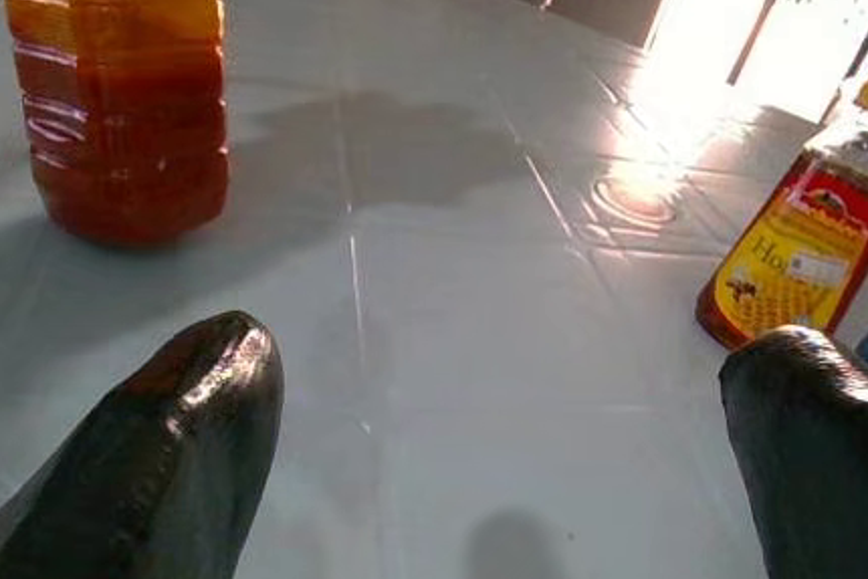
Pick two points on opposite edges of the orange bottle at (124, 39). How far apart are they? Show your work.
Real size ≈ 5.9 cm
Edges: (15, 48), (220, 32)
Size in the image = √((220 - 15)² + (48 - 32)²) = 206 px
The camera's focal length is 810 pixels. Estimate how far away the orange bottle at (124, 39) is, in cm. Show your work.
Depth = focal length × real size / size in the image = 810 × 5.9 / 206 = 23.2 cm
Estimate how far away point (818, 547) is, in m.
0.08
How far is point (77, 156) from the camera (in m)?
0.25
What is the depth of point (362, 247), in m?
0.33
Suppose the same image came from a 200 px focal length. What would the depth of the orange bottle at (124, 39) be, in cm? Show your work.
Depth = focal length × real size / size in the image = 200 × 5.9 / 206 = 5.7 cm
